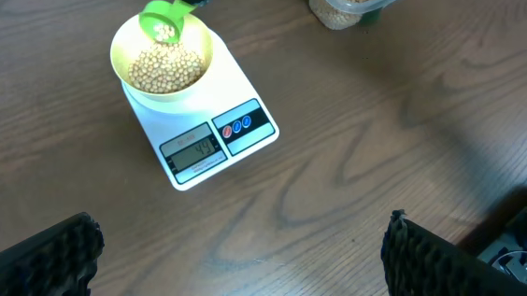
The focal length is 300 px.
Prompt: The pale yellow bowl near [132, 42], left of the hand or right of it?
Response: left

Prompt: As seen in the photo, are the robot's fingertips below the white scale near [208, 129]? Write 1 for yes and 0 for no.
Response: 1

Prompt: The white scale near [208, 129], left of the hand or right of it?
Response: left

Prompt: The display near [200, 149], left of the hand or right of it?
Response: left

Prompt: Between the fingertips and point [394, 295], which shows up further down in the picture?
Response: point [394, 295]

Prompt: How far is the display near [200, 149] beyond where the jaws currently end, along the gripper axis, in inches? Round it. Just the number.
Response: 10

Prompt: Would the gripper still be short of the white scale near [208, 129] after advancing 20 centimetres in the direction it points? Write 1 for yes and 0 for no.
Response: 1

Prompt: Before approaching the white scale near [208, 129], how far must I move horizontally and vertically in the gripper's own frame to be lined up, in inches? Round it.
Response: 2 left, 4 down

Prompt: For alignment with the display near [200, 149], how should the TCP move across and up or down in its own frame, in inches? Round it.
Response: 2 left, 5 down

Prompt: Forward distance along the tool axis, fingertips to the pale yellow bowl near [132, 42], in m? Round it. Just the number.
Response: 0.31

